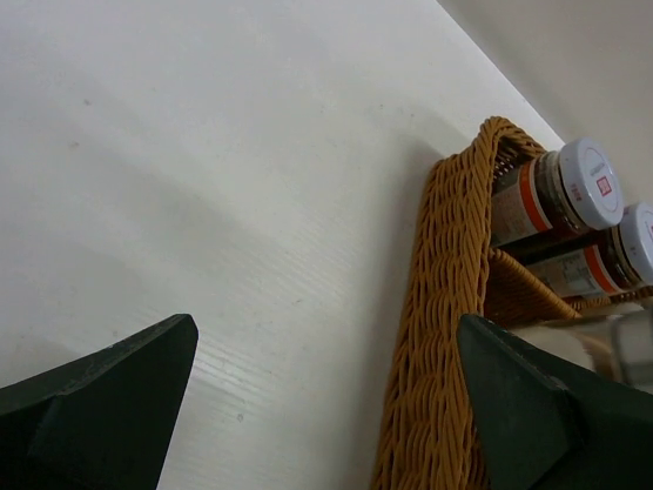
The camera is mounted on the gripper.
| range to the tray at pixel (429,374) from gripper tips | 0.119 m |
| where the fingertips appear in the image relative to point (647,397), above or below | above |
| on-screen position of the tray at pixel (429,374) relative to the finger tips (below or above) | below |
